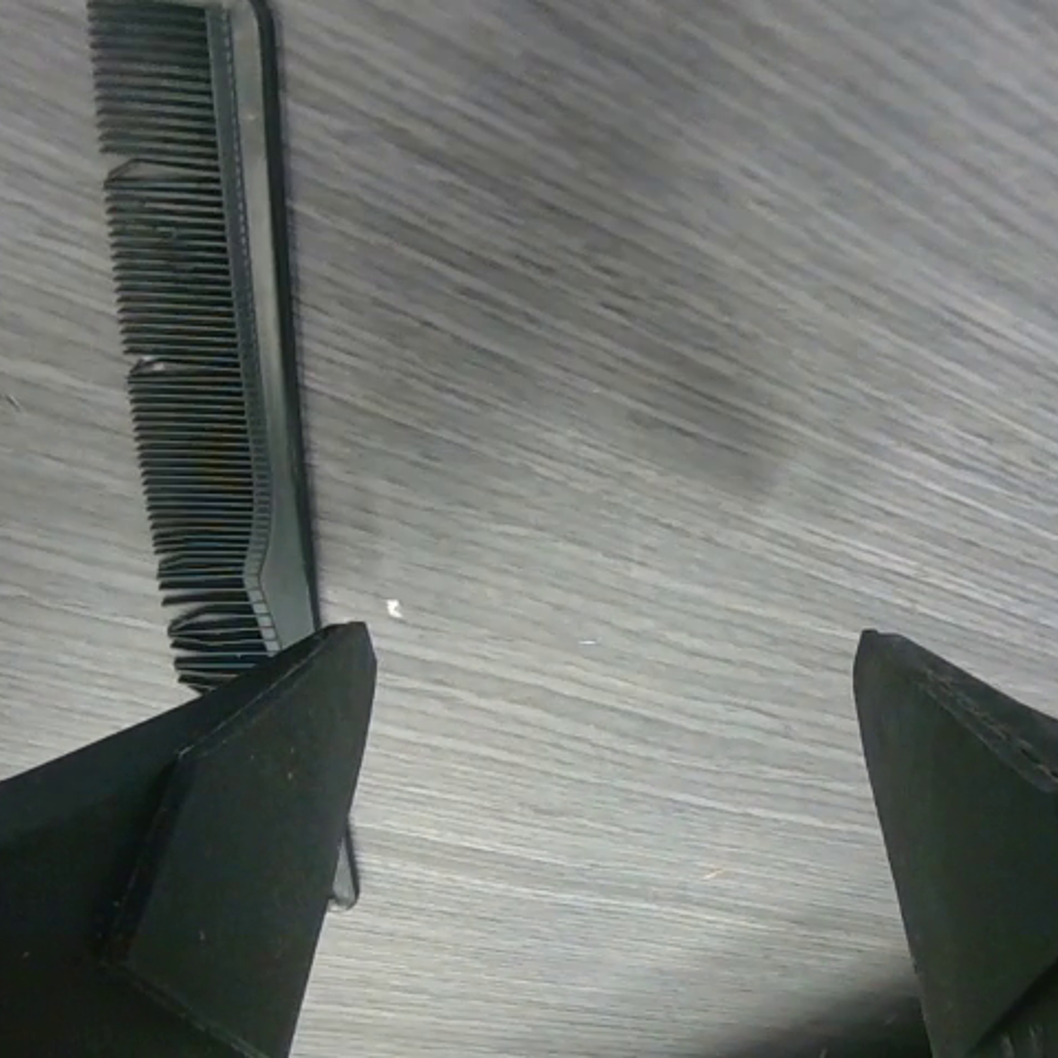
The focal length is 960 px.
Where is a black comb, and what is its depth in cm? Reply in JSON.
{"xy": [184, 56], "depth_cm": 11.7}
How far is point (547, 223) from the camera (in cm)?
13.7
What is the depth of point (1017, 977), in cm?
8.8
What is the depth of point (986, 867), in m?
0.096
